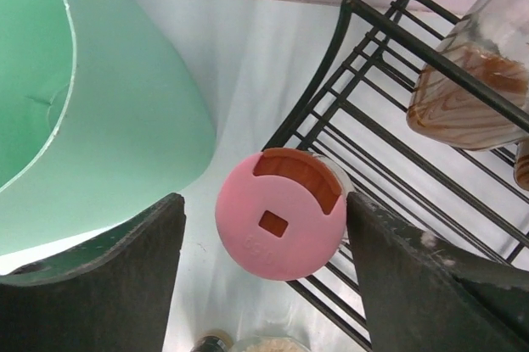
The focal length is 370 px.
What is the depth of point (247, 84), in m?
0.39
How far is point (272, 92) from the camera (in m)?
0.39
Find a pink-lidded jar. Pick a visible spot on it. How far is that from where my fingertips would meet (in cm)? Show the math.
Where the fingertips would meet: at (264, 198), depth ≈ 14.9 cm
Pink-lidded jar: at (281, 215), depth ≈ 12.5 cm
Ahead = object depth − fingertip depth = 12.5 − 14.9 = -2.4 cm
Right of the fingertips ≈ 0.6 cm
Down from the fingertips ≈ 0.3 cm
Total distance = √(ahead² + right² + down²) = √((-2.4)² + 0.6² + 0.3²) = 2.5 cm
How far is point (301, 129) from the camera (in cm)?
37.7
